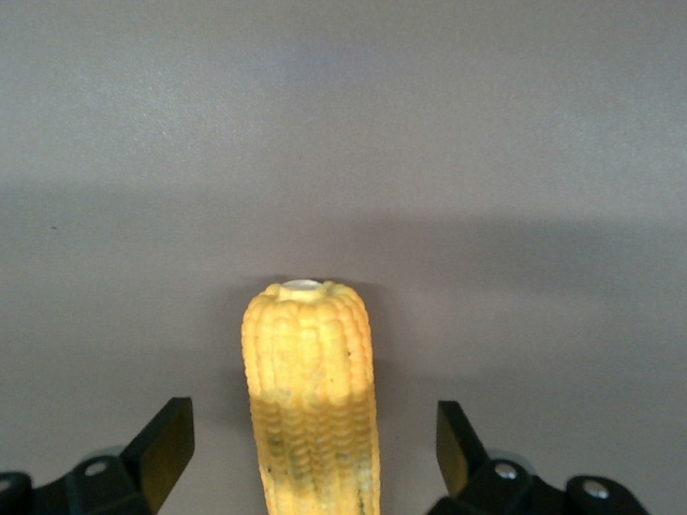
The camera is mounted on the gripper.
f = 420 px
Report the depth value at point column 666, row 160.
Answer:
Roughly 16.4 centimeters.
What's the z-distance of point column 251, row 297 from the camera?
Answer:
Roughly 18.4 centimeters.
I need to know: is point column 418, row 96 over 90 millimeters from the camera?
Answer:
Yep.
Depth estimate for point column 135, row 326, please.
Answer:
Roughly 18.9 centimeters.
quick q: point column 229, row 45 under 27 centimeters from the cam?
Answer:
Yep.
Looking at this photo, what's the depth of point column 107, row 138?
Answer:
Roughly 17.2 centimeters.
